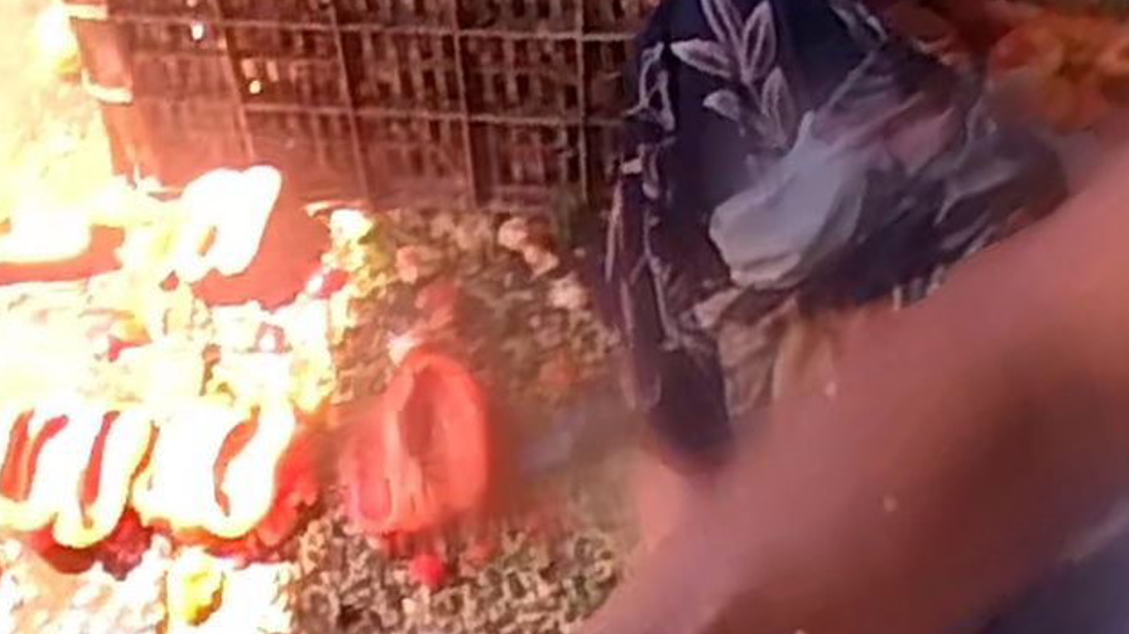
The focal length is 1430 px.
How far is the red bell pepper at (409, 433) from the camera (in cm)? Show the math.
Edges: (421, 346), (419, 539)
Actual size ≈ 12.2 cm
Size in the image = sqrt((421 - 419)^2 + (539 - 346)^2) = 193 px
Distance = focal length * actual size / size in the image = 1430 * 12.2 / 193 = 90.4 cm
